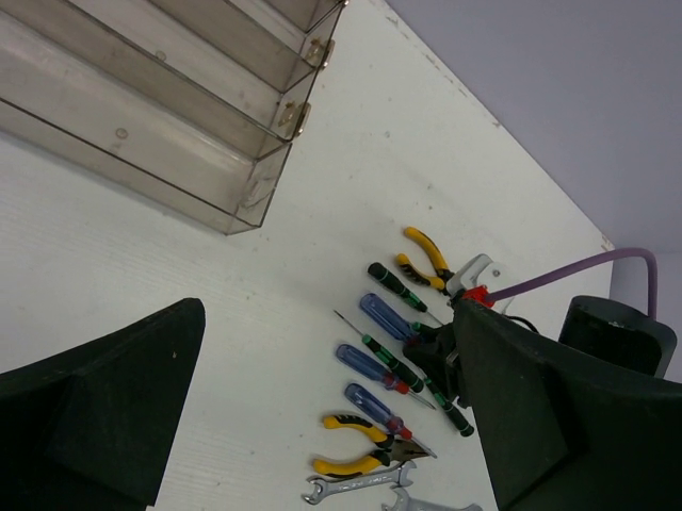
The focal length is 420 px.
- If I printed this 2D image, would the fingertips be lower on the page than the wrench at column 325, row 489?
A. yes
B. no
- B
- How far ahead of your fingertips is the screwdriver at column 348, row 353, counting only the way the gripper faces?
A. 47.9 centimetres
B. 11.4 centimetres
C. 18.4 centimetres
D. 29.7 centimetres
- B
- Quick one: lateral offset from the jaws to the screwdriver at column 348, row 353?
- right by 1.1 centimetres
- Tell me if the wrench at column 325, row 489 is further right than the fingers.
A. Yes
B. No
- B
